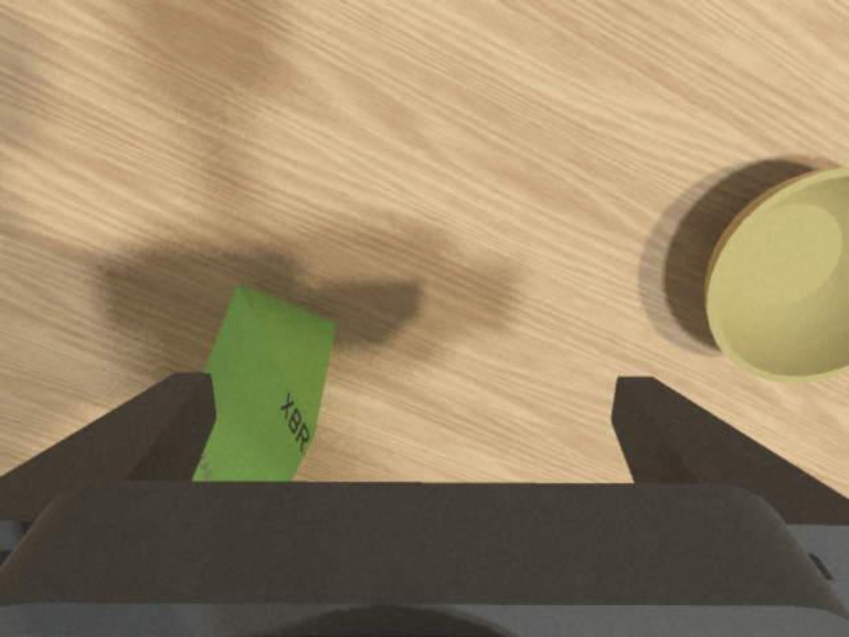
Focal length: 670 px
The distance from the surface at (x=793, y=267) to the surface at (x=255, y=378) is 20.5 cm.
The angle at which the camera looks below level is 63°.
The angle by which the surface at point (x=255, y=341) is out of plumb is 29°.
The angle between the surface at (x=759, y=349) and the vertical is 26°.
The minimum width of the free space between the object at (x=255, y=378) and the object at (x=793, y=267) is 13.4 cm.
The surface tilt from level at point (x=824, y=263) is 0°.
